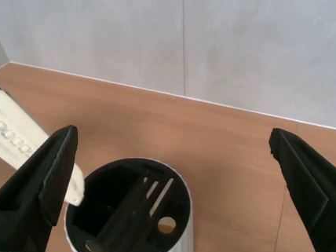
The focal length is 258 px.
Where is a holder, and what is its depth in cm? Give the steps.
Position in the image: (130, 216)
Edges: (65, 216), (192, 216)
Apparent size = 192 - 65 = 127 px
Real size ~ 14.1 cm
Depth = focal length * real size / apparent size = 258 * 14.1 / 127 = 28.6 cm
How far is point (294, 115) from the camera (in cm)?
66.0
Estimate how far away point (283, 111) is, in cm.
66.6
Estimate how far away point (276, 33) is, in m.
0.55
